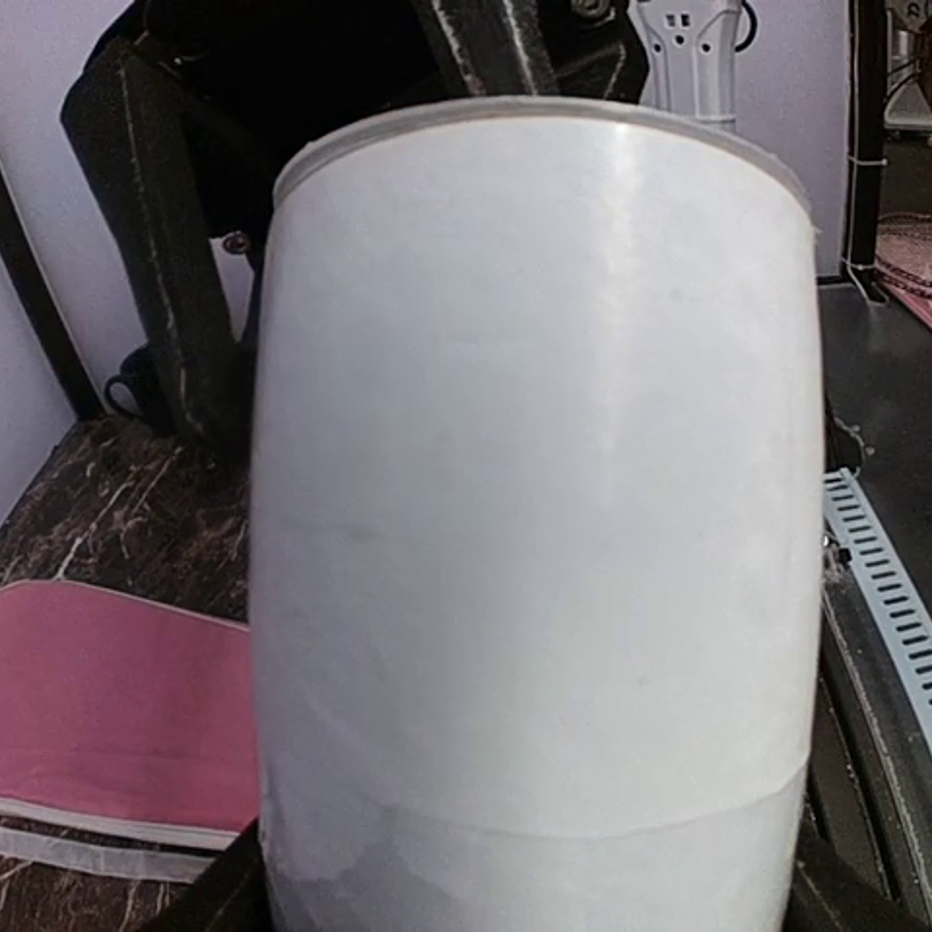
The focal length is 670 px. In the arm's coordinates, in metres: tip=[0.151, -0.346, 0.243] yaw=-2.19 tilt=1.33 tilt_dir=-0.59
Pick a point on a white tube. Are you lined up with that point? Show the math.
White tube: at (536, 505)
Going straight down, the gripper lands at: (521, 822)
Gap right in the image ≈ 0.009 m
Gap up in the image ≈ -0.007 m (measured in the arm's xy plane; from this camera angle, the point appears above the landing spot)
Image right, in the arm's axes = (cos(yaw), sin(yaw)) = (cos(-2.19), sin(-2.19)) = (-0.580, -0.814)
Image up, in the arm's axes = (-sin(yaw), cos(yaw)) = (0.814, -0.580)
Move = gap right * image right + gap up * image up = 0.009 * (-0.580, -0.814) + (-0.007) * (0.814, -0.580) = (-0.011, -0.003) m
Target = tip + move = (0.151, -0.346) + (-0.011, -0.003) = (0.140, -0.349) m
Distance to move = sqrt((-0.011)^2 + (-0.003)^2) = 0.011 m
Lined up (within 0.02 m)? 0.011 < 0.02, so yes
